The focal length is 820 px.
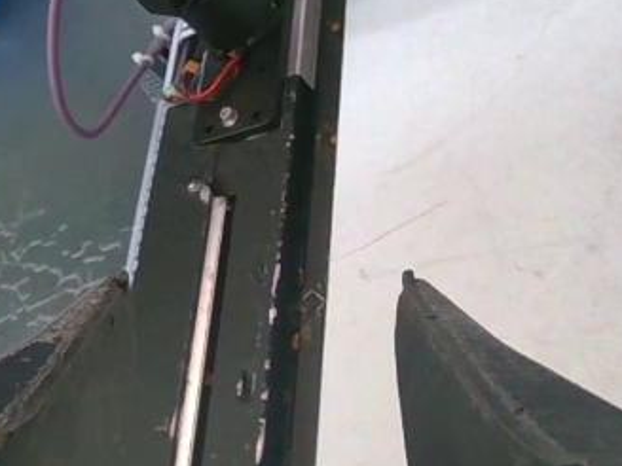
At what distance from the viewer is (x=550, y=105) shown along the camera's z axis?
449 millimetres

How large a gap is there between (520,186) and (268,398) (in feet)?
0.591

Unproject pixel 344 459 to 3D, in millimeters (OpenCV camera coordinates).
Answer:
(16, 115, 423)

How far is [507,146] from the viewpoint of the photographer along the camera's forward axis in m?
0.452

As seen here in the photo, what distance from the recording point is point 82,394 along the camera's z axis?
0.104 metres

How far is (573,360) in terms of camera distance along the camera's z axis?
1.257 ft

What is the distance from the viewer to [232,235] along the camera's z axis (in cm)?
53.0

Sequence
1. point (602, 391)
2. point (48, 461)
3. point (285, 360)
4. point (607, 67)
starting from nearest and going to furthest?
point (48, 461)
point (602, 391)
point (607, 67)
point (285, 360)

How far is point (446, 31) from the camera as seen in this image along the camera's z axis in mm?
513

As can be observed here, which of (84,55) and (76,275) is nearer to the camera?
(76,275)

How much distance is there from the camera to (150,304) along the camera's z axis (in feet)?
1.772

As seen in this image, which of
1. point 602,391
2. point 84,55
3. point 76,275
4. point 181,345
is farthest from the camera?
point 84,55

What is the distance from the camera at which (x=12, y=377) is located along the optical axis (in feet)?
0.314

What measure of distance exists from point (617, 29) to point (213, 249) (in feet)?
0.896

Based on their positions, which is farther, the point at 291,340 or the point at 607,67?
the point at 291,340

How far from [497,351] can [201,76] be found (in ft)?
1.712

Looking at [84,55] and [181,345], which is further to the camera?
[84,55]

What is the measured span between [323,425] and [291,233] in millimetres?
126

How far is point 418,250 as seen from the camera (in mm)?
454

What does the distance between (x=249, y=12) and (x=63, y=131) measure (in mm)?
215

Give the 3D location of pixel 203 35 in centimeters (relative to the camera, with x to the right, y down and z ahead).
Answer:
(-7.8, -14.3, 58.4)

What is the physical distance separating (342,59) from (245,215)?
4.98 inches

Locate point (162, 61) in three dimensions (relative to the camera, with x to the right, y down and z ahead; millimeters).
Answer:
(-121, -139, 654)
